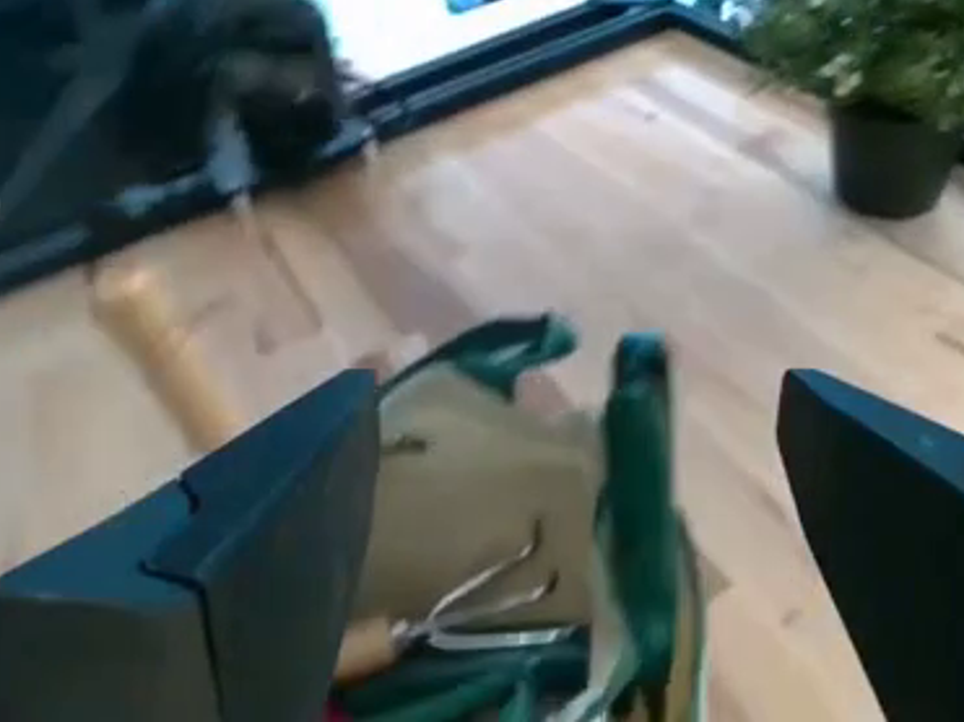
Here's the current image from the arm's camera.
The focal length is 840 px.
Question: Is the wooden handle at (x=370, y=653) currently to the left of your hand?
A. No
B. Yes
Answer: B. Yes

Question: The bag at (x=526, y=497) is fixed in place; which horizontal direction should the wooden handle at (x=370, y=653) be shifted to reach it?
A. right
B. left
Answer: A. right

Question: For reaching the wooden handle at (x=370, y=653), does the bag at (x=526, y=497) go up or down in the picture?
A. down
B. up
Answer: A. down

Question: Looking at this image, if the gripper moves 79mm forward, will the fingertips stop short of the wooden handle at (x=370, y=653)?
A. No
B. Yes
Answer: B. Yes

